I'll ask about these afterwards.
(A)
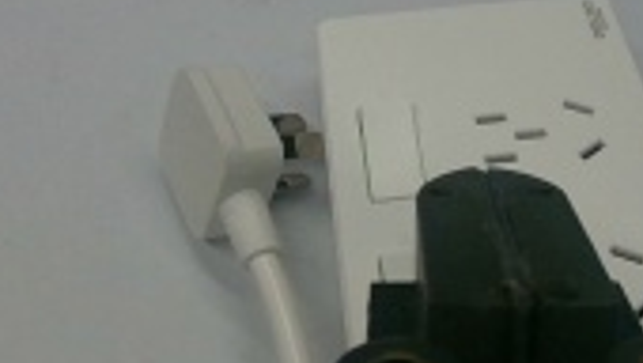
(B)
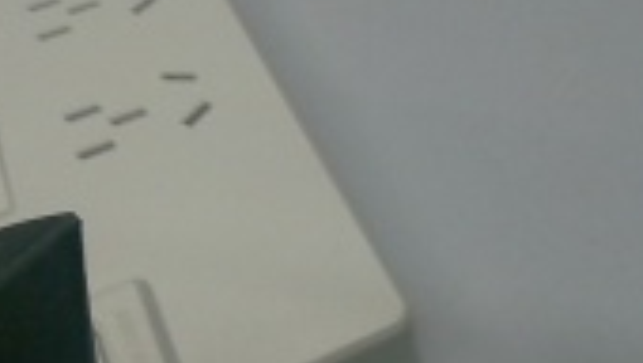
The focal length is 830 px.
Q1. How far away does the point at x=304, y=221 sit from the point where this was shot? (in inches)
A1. 6.7 in

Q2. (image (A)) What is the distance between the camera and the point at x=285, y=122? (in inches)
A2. 9.0 in

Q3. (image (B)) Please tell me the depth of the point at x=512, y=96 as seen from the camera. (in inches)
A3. 8.7 in

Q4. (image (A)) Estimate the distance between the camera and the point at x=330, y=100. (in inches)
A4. 8.4 in

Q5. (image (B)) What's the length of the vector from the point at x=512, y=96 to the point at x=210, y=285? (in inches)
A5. 4.0 in

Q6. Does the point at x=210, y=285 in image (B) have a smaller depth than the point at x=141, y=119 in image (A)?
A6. Yes

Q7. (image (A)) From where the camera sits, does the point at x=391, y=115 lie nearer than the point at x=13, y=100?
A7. Yes

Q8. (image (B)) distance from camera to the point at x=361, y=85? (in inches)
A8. 9.0 in

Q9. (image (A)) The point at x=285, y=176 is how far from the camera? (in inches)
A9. 8.8 in

